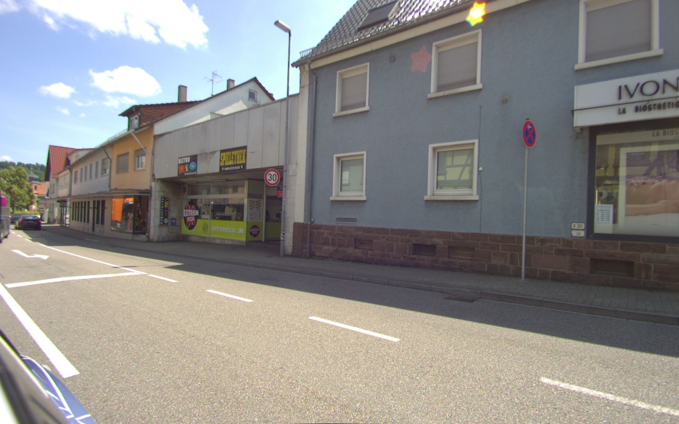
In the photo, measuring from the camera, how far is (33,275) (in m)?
8.84

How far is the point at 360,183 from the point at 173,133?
13.1m

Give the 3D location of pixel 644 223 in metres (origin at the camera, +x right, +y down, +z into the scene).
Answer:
(5.99, 0.24, 6.82)

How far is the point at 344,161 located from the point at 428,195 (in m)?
3.34

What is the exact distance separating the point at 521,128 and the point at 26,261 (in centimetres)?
1500

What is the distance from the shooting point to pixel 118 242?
21.4 m

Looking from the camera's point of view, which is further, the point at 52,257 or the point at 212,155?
the point at 212,155

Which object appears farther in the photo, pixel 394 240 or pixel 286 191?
pixel 286 191

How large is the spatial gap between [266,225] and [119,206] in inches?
561

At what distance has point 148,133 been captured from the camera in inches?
842

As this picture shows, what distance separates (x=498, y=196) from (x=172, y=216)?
1860 centimetres

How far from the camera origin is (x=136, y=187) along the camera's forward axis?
22531 millimetres

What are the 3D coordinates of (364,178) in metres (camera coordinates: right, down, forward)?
(0.91, -0.96, 10.81)

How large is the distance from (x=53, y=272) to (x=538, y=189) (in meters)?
11.9

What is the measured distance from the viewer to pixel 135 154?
22982 millimetres

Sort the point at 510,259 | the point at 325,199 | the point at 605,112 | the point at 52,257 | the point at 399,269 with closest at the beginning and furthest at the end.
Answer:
1. the point at 605,112
2. the point at 510,259
3. the point at 399,269
4. the point at 325,199
5. the point at 52,257

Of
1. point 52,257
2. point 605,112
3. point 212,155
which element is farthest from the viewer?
point 212,155

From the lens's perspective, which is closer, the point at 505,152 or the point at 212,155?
the point at 505,152

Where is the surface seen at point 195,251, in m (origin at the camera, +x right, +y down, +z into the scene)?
(-6.14, 1.73, 15.54)

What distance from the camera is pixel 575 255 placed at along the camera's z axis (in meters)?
7.37

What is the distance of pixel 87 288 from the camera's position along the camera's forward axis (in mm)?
7019

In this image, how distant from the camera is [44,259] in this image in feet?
39.9

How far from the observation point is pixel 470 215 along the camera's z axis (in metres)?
8.81
